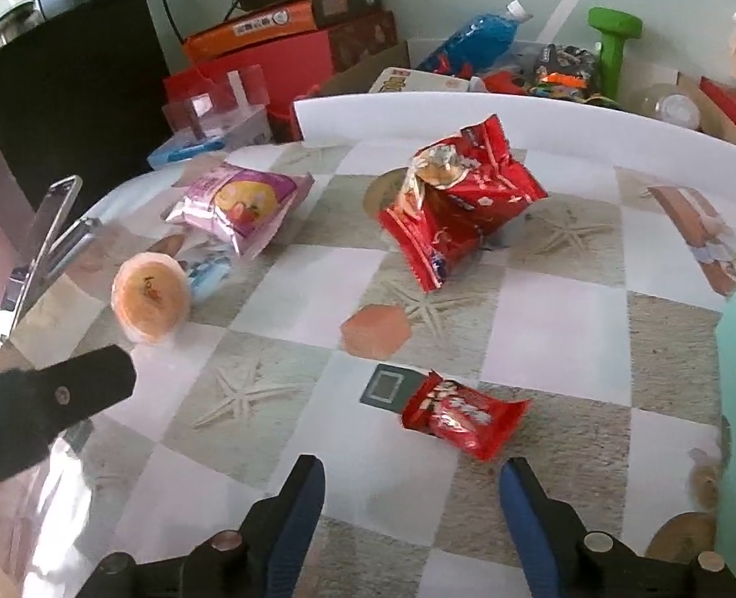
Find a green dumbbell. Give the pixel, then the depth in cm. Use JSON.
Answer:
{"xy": [613, 45], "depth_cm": 36.4}

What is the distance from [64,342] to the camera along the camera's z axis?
216mm

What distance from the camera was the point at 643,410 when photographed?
0.121 meters

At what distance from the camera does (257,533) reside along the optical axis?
0.072 meters

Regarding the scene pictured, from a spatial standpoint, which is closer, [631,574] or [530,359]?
[631,574]

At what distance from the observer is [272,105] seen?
0.467m

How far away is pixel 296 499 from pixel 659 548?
0.116m

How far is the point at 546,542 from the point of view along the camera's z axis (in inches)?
2.50

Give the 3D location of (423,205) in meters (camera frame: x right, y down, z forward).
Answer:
(0.023, -0.041, 0.169)

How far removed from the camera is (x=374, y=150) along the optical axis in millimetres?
276

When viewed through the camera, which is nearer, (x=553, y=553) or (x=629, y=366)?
(x=553, y=553)

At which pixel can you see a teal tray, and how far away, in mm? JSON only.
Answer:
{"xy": [734, 394], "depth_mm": 96}

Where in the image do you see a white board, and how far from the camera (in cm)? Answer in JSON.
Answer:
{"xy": [525, 134], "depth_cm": 26.9}

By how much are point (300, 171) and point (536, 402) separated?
22.2 centimetres

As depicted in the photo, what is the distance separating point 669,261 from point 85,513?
0.314m

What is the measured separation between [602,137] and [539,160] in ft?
0.209

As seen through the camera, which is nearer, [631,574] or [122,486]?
[631,574]

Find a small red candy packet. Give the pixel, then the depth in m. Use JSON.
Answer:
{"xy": [461, 417], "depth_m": 0.111}

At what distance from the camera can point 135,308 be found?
0.179m

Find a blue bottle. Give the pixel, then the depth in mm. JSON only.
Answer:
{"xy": [476, 42], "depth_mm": 426}

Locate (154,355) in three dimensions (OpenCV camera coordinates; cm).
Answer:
(-11.4, 2.6, 19.1)

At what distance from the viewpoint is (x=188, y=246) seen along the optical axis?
0.846 feet
